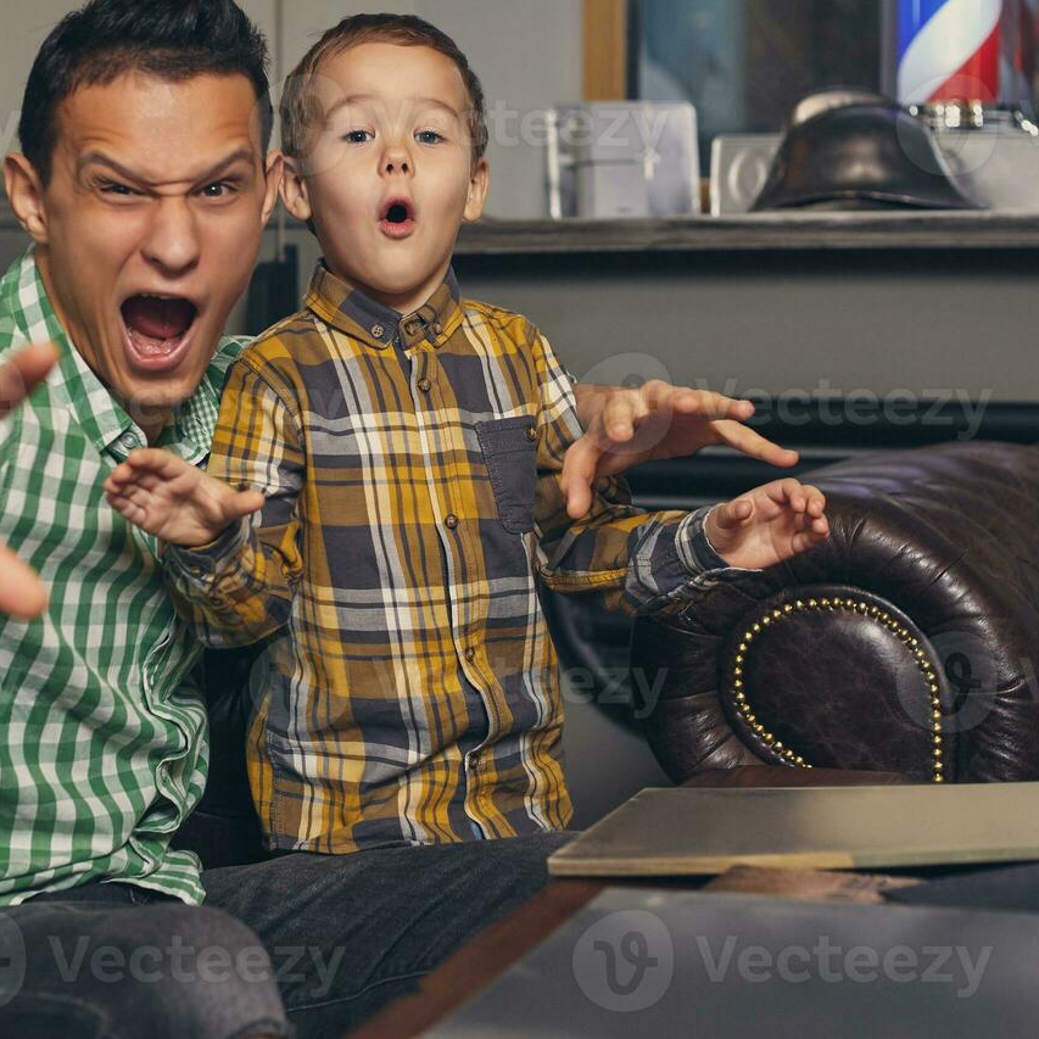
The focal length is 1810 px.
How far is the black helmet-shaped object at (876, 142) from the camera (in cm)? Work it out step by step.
Endpoints: (751, 206), (974, 205)
True size ≈ 32.6 cm
Apparent size = √((974 − 751)² + (206 − 205)²) = 223 px
Depth = focal length × true size / apparent size = 1810 × 32.6 / 223 = 264.6 cm
